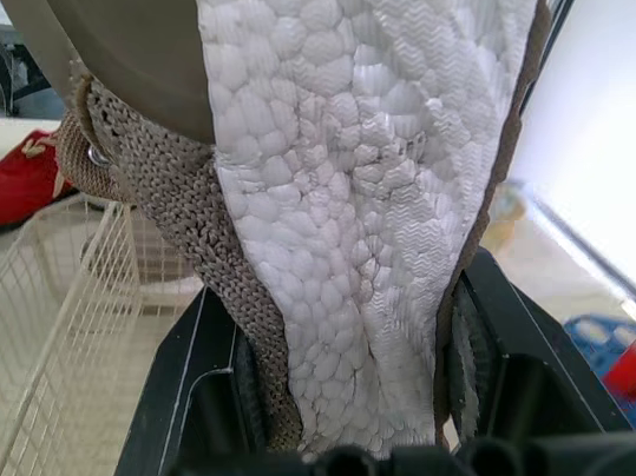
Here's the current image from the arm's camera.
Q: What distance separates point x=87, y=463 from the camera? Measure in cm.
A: 28.7 cm.
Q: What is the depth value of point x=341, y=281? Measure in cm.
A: 6.8 cm.
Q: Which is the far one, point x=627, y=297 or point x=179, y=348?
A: Point x=627, y=297.
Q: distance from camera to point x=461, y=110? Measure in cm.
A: 6.1 cm.
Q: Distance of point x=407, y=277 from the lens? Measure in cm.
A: 6.9 cm.
